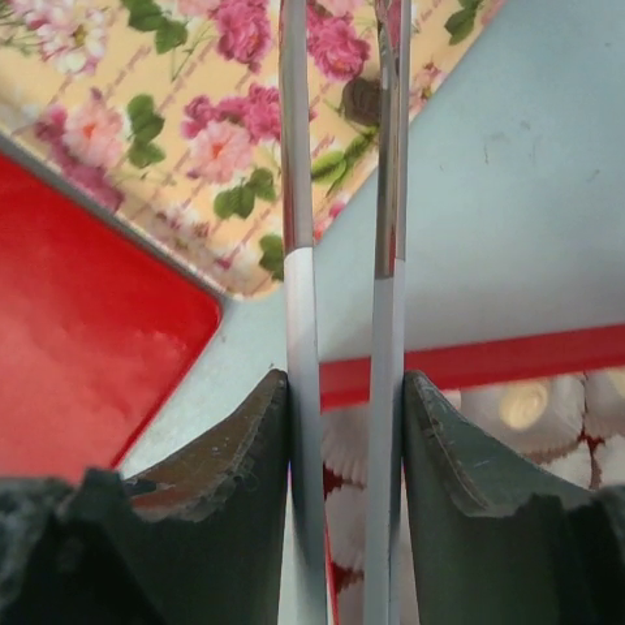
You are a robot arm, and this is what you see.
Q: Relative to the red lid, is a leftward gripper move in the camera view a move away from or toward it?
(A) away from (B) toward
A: B
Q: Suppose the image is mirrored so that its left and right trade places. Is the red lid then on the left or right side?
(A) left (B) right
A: B
